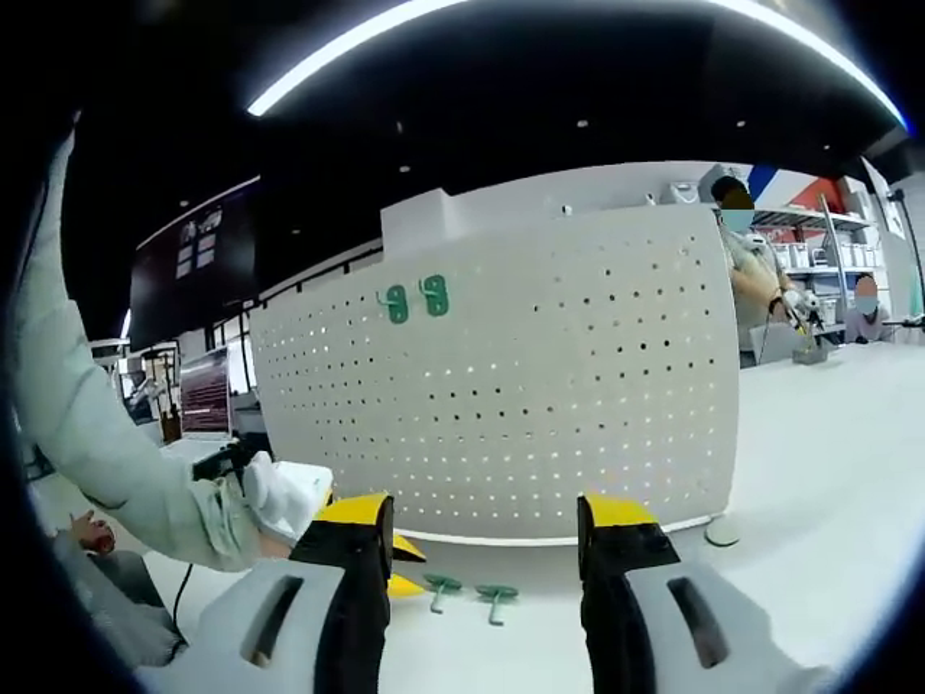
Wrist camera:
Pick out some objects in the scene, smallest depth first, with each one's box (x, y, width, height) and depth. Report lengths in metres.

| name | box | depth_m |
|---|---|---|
| green hook | [476, 586, 43, 40] | 0.240 |
| green hook | [423, 574, 39, 40] | 0.261 |
| white pegboard | [250, 205, 489, 334] | 0.322 |
| green hook | [418, 275, 31, 42] | 0.327 |
| green hook | [376, 285, 33, 39] | 0.342 |

